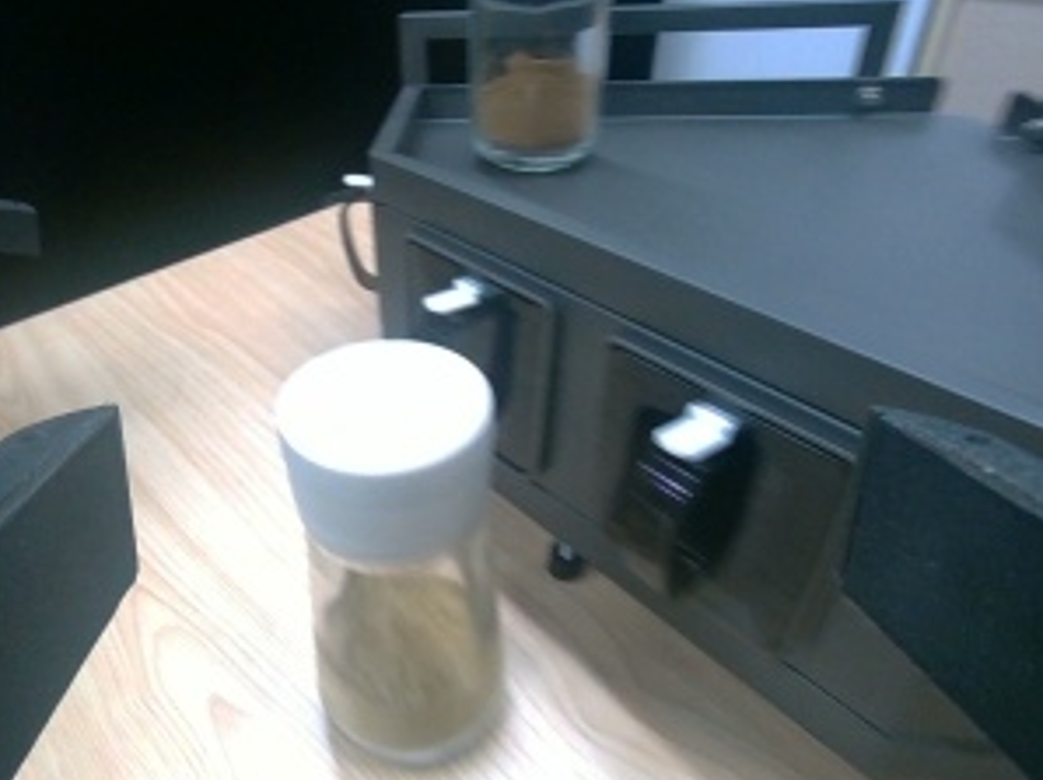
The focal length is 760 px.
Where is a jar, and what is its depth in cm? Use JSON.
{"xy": [393, 540], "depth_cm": 21.8}
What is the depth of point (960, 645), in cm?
7.7
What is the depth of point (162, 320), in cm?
54.4
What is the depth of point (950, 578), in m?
0.078
